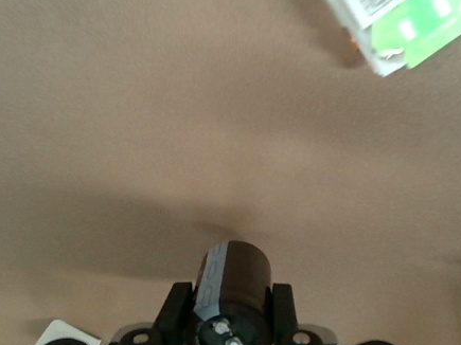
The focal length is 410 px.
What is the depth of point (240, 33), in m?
0.155
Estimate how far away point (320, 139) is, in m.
0.170
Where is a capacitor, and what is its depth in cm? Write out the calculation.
Position in the image: (230, 322)
Opposite edges: (194, 306), (269, 306)
Span in pixels = 269 - 194 = 75 px
Real span: about 2.6 cm
Depth = focal length * real span / span in pixels = 410 * 2.6 / 75 = 14.2 cm
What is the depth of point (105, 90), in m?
0.161
